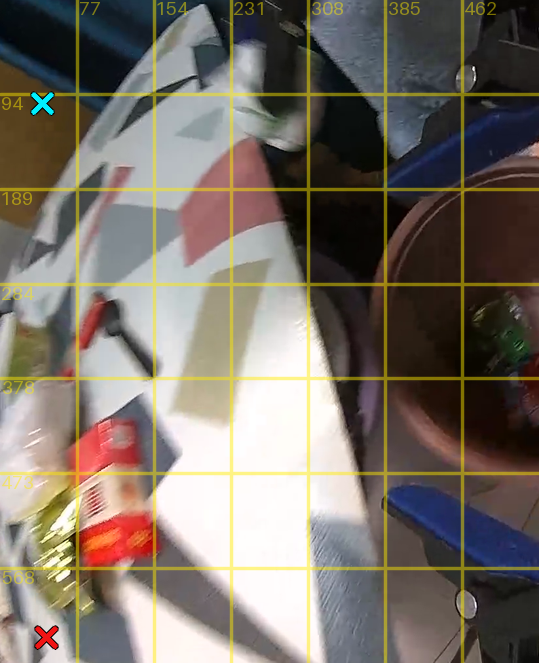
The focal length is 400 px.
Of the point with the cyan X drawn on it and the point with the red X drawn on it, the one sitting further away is the point with the cyan X drawn on it.
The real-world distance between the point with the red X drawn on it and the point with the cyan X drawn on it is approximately 35.1 in.
